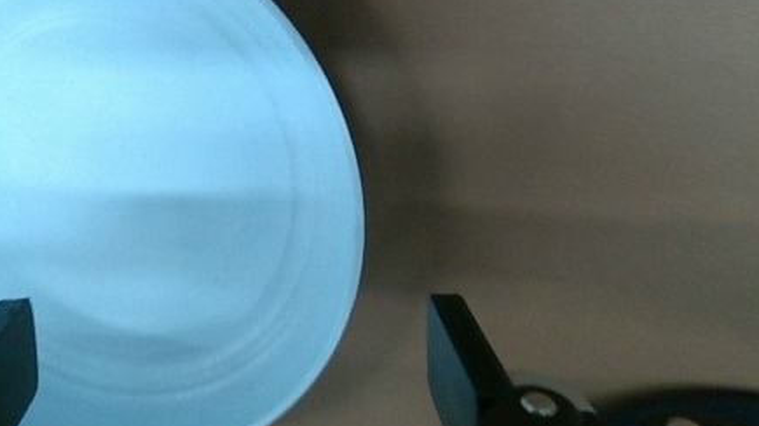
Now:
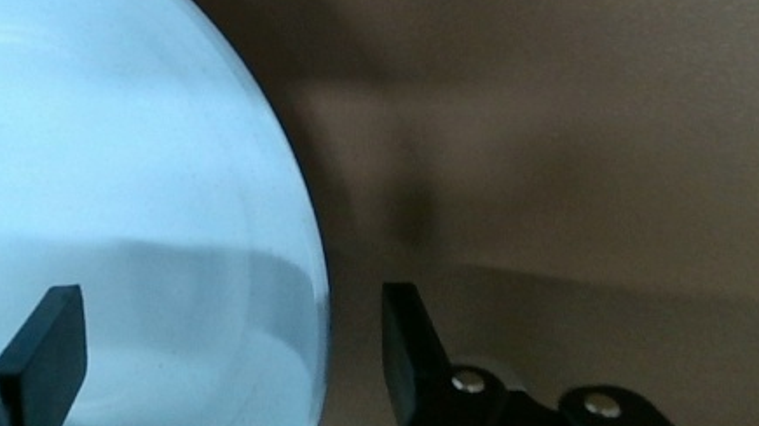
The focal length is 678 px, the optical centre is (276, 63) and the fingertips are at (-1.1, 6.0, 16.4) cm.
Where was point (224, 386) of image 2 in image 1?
[269, 290]
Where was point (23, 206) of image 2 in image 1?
[98, 159]
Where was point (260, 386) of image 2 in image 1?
[300, 291]
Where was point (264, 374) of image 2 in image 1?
[303, 282]
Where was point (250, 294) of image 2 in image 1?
[294, 223]
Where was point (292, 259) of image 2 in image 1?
[334, 197]
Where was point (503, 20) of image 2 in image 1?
[488, 5]
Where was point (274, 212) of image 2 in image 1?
[320, 160]
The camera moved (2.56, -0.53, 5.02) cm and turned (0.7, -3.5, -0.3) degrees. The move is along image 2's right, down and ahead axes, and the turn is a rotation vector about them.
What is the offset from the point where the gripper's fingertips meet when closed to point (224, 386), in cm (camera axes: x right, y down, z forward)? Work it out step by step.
Match in image 1: (269, 290)
Lens distortion: small
Without the rotation = (269, 290) rotated by (-0.7, 3.5, 0.3) degrees = (309, 300)
Disparity in y = 300 - 386 = -86 px
Pixels from centre = 300 - 63 = 237 px
Depth = (focal length * move down - pixels from centre * move ahead) / disparity = (678 * (-0.53) - 237 * 5.02) / (-86) = (-359.34 - 1189.74) / (-86) = -1549.08 / (-86) = 18.0 cm
Right of the camera = (x - centre x) * depth / focal length = (224 - 276) * 18.0 / 678 = -1.4 cm
Down from the camera = (y - centre y) * depth / focal length = (386 - 63) * 18.0 / 678 = 8.6 cm
Offset = (right, down, depth) - fingertips = (-1.4, 8.6, 18.0) - (-1.1, 6.0, 16.4) = (-0.3, 2.6, 1.6) cm
Between the fingers? no
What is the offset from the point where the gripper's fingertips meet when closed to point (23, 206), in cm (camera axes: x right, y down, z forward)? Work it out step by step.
Match in image 1: (98, 159)
Lens distortion: small
Without the rotation = (98, 159) rotated by (-0.7, 3.5, 0.3) degrees = (141, 165)
Disparity in x = 141 - 23 = 118 px
Pixels from centre = 141 - 276 = -135 px
Depth = (focal length * move right - pixels from centre * move ahead) / disparity = (678 * 2.56 - (-135) * 5.02) / 118 = (1735.68 - (-677.7)) / 118 = 2413.38 / 118 = 20.5 cm
Right of the camera = (x - centre x) * depth / focal length = (23 - 276) * 20.5 / 678 = -7.6 cm
Down from the camera = (y - centre y) * depth / focal length = (206 - 63) * 20.5 / 678 = 4.3 cm
Offset = (right, down, depth) - fingertips = (-7.6, 4.3, 20.5) - (-1.1, 6.0, 16.4) = (-6.5, -1.7, 4.1) cm
Between the fingers? no
